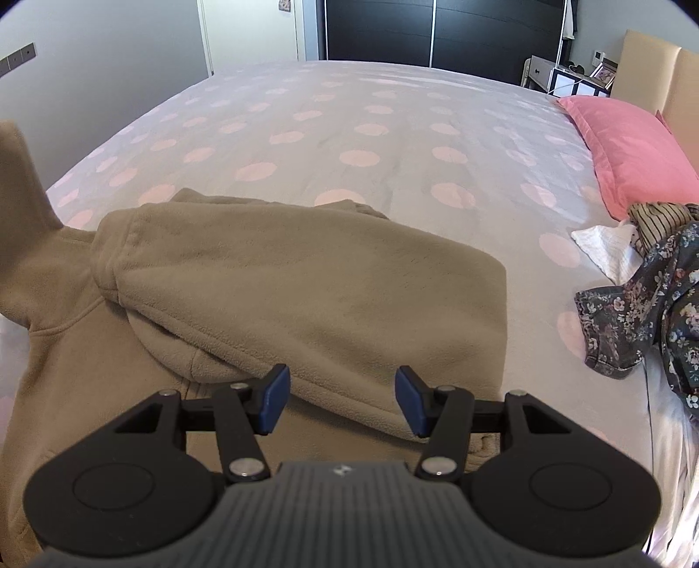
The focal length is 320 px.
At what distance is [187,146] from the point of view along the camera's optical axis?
628mm

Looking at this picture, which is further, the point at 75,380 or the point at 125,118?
the point at 125,118

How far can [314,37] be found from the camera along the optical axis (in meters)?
1.748

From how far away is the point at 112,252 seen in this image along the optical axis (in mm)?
287

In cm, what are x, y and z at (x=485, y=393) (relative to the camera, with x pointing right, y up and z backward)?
(11.3, -7.9, -23.8)

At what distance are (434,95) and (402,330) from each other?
0.871 metres

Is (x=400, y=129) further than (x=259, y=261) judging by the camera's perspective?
Yes

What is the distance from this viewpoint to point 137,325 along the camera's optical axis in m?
0.274

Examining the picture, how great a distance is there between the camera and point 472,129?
26.11 inches

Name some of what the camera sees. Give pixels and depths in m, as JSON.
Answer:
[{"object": "beige fleece", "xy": [306, 280], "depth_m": 0.283}, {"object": "bed", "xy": [371, 122], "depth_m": 0.663}]

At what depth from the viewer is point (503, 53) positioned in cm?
151.9

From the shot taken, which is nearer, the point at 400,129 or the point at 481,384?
the point at 481,384

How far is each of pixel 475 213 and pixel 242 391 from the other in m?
0.442

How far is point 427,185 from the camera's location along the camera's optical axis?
49.2cm

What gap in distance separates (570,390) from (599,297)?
146mm

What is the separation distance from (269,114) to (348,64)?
2.138 feet

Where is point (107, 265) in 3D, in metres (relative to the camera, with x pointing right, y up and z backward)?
(-0.250, 0.030, -0.282)

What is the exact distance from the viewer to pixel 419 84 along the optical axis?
902 millimetres
